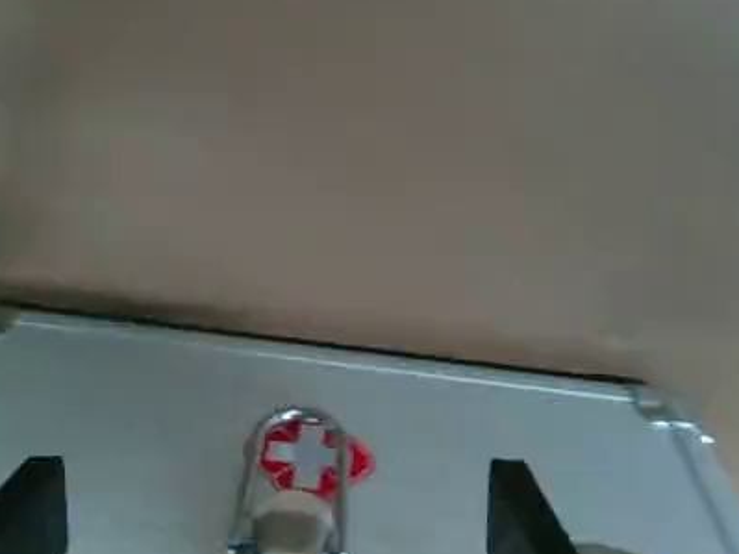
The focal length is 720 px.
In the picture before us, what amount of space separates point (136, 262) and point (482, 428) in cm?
12.1

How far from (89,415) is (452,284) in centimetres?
11.7

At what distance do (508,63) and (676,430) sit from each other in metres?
0.125

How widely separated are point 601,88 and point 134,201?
140mm

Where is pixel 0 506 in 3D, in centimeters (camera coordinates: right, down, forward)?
(-6.0, 3.8, 11.5)

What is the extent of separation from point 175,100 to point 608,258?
13.9 centimetres

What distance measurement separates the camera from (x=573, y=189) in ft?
0.700

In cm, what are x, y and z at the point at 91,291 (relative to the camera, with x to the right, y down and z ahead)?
(-9.4, 0.5, 23.8)

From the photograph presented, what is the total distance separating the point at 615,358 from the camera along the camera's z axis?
248 mm

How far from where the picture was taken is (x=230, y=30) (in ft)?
0.619

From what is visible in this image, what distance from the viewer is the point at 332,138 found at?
0.206 m

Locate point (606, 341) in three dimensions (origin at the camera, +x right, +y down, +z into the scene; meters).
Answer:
(0.078, 0.021, 0.244)

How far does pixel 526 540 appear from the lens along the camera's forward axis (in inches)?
4.42

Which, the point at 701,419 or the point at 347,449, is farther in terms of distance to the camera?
the point at 701,419

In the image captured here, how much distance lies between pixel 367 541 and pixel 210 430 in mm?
55

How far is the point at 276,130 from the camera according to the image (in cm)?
20.5

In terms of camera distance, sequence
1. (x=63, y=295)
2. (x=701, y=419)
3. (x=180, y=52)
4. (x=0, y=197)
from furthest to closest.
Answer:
(x=701, y=419)
(x=63, y=295)
(x=0, y=197)
(x=180, y=52)

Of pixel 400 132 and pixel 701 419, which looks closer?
pixel 400 132

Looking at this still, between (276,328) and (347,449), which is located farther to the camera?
(276,328)

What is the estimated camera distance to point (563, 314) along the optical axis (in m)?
0.238

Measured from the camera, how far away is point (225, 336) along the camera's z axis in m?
0.240

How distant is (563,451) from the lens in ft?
0.709

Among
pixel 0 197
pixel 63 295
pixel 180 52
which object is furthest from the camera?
pixel 63 295
